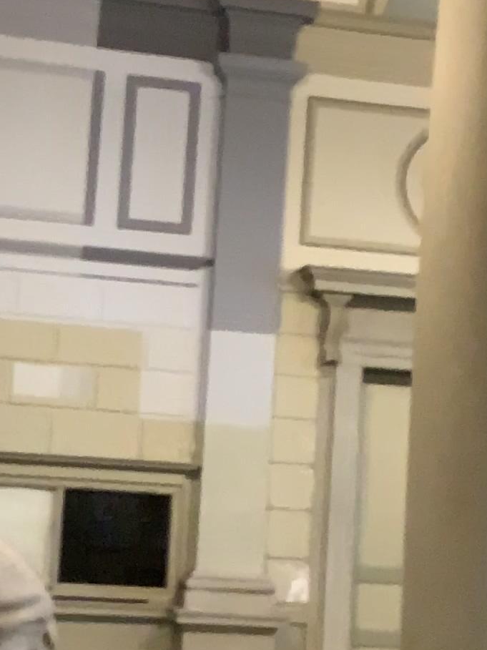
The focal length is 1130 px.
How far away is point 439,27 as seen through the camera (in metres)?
4.83

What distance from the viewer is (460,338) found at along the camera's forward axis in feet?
15.0

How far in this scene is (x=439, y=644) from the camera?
444 cm

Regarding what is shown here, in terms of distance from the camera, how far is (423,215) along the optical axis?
4.78 metres

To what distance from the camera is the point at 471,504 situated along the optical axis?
4475mm

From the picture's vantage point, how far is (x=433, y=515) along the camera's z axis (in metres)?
4.50
